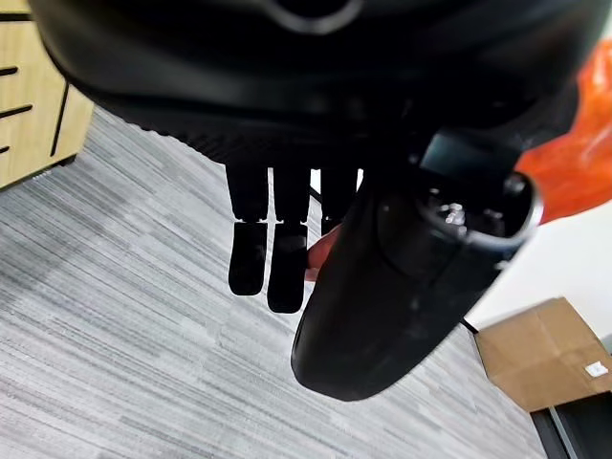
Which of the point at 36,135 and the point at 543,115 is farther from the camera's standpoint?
the point at 36,135

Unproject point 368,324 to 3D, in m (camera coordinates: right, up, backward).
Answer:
(0.011, -0.020, -0.070)

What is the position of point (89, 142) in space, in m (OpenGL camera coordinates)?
(-0.741, 0.314, -0.928)

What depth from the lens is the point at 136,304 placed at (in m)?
0.739

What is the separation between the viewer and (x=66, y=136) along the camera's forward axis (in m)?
0.682

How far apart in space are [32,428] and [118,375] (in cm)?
15.3

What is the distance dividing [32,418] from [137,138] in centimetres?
92.7

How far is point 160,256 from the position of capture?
85.9 centimetres

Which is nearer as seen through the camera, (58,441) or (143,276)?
(58,441)

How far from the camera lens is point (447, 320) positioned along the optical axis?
6.5cm

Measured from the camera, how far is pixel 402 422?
1122 millimetres

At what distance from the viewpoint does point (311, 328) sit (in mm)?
82

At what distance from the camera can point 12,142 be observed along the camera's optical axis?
54.5cm

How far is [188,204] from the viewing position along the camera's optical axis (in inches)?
41.83

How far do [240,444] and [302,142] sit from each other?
84.5 cm

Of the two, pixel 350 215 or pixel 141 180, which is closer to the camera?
pixel 350 215

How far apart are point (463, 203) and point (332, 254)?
0.032m

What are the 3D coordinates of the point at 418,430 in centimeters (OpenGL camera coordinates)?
(38.3, -74.7, -115.1)

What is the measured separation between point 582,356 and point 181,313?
223.0 centimetres

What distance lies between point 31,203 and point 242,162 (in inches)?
36.81

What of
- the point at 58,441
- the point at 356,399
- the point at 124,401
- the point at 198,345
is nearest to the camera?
the point at 356,399

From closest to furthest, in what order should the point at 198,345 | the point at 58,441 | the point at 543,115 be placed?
1. the point at 543,115
2. the point at 58,441
3. the point at 198,345

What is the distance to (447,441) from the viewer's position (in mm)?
1226
